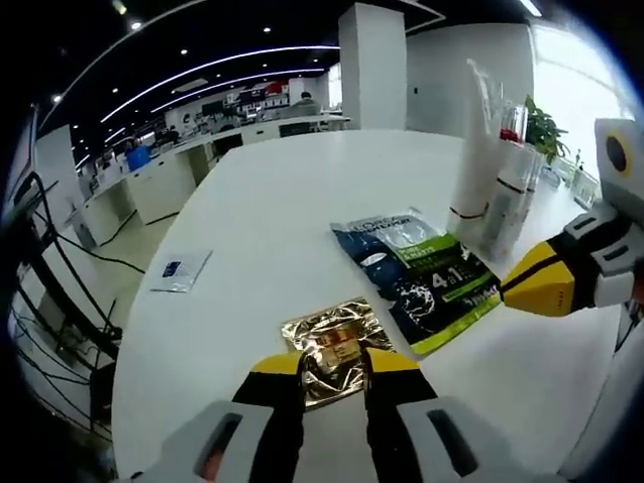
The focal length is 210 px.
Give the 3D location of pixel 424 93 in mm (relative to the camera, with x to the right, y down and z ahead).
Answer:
(1463, -2225, 2313)

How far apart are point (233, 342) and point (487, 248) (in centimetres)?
23.9

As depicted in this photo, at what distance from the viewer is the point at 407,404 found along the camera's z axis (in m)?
0.055

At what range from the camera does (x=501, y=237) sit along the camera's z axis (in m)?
0.147

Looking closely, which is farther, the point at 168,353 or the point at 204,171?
the point at 204,171

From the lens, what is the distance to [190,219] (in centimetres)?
29.0

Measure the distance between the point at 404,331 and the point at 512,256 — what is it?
172mm

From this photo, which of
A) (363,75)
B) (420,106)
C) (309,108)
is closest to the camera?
(363,75)

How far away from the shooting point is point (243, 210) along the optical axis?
287mm

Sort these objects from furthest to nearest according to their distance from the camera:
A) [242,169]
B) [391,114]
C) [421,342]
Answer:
[391,114] > [242,169] > [421,342]

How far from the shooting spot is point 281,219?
0.256m

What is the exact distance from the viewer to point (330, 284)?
0.165 m

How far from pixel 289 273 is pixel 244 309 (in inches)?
1.91

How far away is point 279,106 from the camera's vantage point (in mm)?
4125

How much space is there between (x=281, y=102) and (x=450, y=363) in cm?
530.8

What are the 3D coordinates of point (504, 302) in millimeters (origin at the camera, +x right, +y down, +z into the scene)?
(107, 34, 88)

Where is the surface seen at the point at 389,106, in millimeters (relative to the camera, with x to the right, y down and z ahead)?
(811, -1708, 2186)

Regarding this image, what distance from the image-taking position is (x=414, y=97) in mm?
2529

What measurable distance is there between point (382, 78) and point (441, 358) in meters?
2.848

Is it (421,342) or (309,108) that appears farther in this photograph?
(309,108)

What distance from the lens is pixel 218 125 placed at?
11.198ft

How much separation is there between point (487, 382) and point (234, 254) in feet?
0.796

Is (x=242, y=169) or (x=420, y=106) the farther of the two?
(x=420, y=106)
